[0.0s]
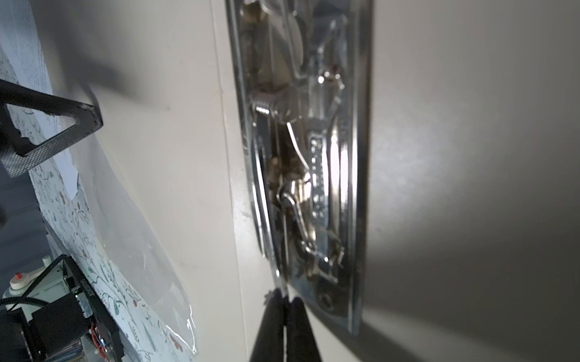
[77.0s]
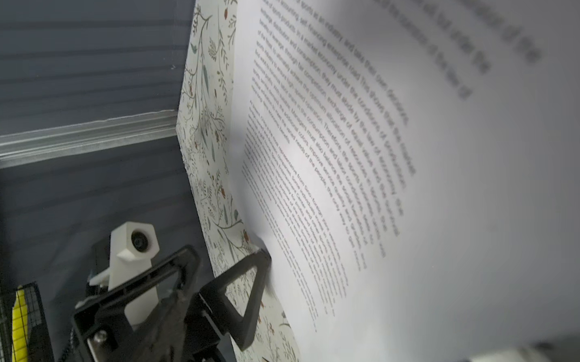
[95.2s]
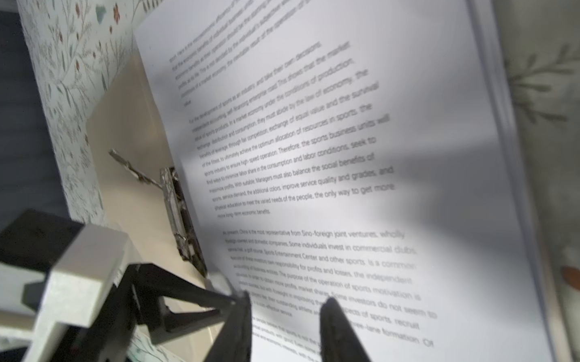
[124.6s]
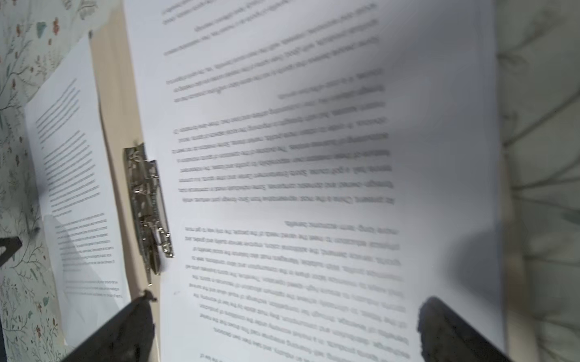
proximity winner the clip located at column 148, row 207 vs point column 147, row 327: point column 147, row 327
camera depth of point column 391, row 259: 12.4 cm
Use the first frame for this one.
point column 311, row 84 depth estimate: 6.8 cm
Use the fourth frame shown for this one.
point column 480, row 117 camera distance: 9.9 cm
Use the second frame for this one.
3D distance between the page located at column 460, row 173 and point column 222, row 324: 24.0 cm
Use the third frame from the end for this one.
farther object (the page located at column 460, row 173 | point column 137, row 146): point column 137, row 146
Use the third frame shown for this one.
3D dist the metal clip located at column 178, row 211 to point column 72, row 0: 31.4 cm
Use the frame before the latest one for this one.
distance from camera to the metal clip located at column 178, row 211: 24.7 cm
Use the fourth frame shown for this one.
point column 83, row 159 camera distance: 27.8 cm
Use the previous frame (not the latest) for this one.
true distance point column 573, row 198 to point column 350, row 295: 9.8 cm
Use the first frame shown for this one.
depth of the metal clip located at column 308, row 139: 7.4 cm
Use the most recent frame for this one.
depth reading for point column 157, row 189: 21.0 cm
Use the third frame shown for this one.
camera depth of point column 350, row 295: 14.8 cm
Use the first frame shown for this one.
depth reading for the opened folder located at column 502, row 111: 4.8 cm
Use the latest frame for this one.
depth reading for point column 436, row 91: 10.5 cm
